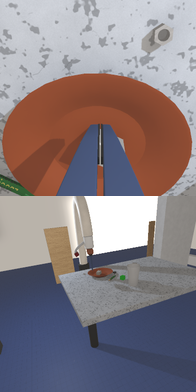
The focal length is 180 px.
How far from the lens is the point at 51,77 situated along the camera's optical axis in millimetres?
154

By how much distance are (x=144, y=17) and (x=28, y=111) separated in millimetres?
114

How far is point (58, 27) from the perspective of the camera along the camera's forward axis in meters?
0.135

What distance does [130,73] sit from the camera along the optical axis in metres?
0.151

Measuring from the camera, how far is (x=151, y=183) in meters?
0.193

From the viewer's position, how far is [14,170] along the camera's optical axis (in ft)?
0.582

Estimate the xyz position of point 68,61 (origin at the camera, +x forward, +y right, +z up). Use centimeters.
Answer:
(14.7, -2.4, 2.9)

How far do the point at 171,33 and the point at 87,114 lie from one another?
3.71 inches

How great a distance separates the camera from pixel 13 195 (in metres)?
0.229

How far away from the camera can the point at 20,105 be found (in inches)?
5.60

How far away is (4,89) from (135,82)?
111 mm

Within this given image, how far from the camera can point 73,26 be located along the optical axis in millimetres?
134

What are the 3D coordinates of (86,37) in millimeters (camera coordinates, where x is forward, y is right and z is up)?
(138, -9, 45)

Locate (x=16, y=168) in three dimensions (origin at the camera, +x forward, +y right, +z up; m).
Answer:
(0.178, -0.078, -0.068)

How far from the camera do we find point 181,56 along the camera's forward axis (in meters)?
0.143
